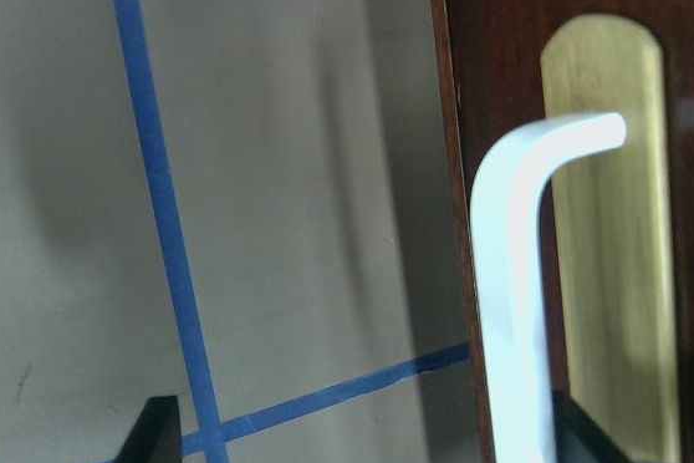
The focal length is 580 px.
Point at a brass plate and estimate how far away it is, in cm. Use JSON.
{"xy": [603, 60], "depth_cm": 15.0}
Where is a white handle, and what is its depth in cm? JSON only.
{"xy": [515, 171], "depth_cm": 13.3}
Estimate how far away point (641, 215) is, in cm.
14.3
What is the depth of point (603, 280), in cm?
15.4
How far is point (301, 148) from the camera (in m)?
0.266
